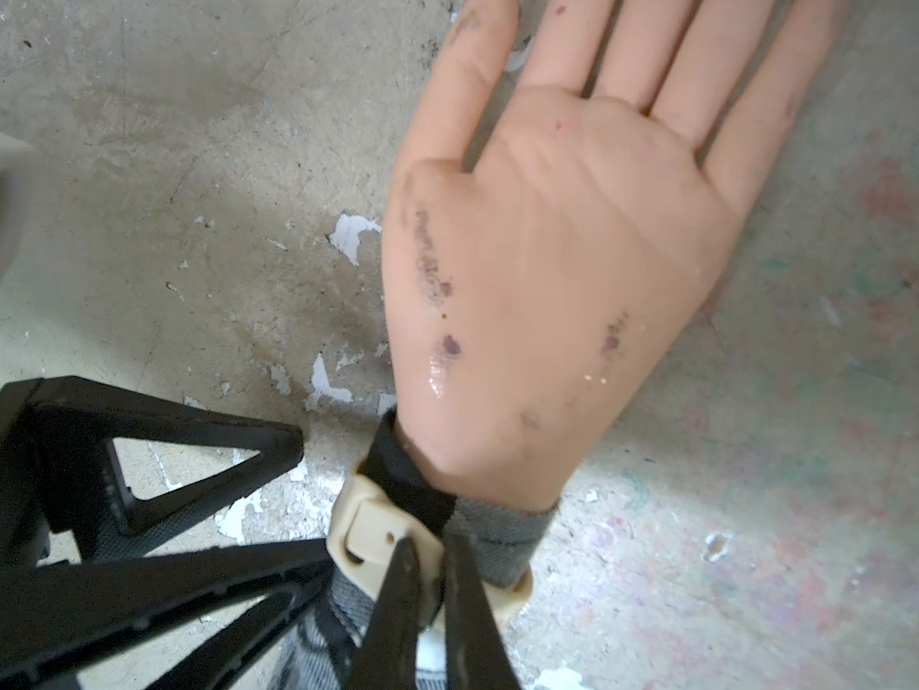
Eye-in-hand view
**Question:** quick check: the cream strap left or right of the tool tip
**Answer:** left

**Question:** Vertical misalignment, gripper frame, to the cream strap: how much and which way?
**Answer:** up: 4 millimetres

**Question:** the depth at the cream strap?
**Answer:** about 99 millimetres

